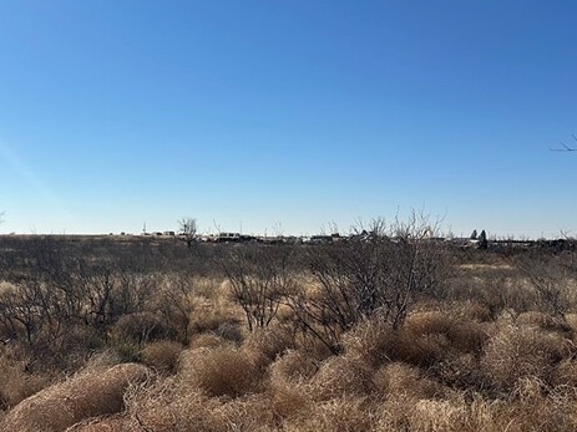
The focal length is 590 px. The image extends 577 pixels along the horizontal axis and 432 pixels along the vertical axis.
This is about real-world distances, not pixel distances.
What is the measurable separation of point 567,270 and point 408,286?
16068 millimetres

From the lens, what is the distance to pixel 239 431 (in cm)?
635

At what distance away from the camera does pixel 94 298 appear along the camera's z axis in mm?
14814

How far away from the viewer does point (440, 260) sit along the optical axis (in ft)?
47.4

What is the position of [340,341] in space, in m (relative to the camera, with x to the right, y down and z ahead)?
(0.90, 2.21, 10.57)

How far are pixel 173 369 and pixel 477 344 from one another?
17.4 feet

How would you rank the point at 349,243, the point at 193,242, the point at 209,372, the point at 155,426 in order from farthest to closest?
the point at 193,242, the point at 349,243, the point at 209,372, the point at 155,426

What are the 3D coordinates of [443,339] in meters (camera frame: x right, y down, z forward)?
(2.54, 2.04, 10.07)

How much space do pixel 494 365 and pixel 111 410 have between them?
5.39m

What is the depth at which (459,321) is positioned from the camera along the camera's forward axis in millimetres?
11212

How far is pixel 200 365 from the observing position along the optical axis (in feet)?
29.3

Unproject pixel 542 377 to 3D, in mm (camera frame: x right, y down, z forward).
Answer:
(3577, 2281, 8730)

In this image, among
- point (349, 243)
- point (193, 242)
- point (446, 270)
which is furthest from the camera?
point (193, 242)

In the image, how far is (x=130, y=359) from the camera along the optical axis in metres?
10.7

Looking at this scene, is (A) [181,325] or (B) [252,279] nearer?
(A) [181,325]

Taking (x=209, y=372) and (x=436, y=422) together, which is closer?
(x=436, y=422)

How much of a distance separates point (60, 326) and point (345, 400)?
7875mm

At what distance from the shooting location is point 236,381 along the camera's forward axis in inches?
347

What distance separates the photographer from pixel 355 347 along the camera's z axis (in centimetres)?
971

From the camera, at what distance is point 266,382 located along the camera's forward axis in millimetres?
8915

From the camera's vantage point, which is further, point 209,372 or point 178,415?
point 209,372

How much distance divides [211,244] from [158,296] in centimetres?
3946

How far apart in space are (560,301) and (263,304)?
8133 mm
